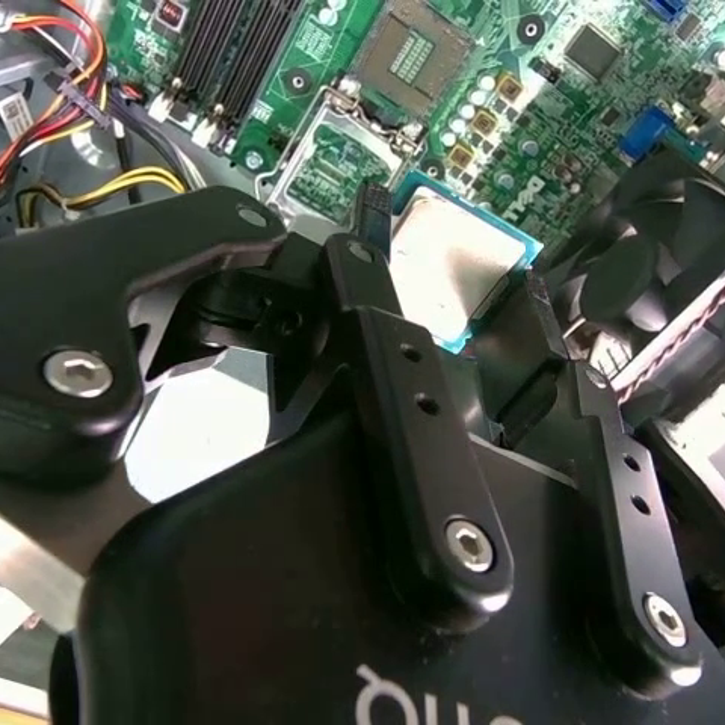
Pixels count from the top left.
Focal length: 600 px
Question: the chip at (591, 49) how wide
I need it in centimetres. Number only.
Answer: 2.0

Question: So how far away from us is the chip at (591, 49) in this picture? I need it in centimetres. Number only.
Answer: 26.3

